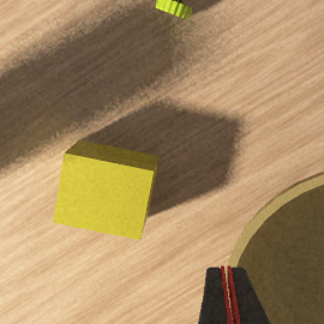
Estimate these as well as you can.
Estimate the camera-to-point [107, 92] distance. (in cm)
19.1 centimeters
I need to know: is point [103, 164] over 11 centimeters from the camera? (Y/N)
Y
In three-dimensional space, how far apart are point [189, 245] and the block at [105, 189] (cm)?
4.4 centimeters
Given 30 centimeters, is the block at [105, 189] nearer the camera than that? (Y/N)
Y
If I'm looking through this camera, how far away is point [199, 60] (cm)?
18.5 centimeters
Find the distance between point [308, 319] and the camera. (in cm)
20.1 centimeters
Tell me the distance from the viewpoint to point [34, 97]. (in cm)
19.3 centimeters
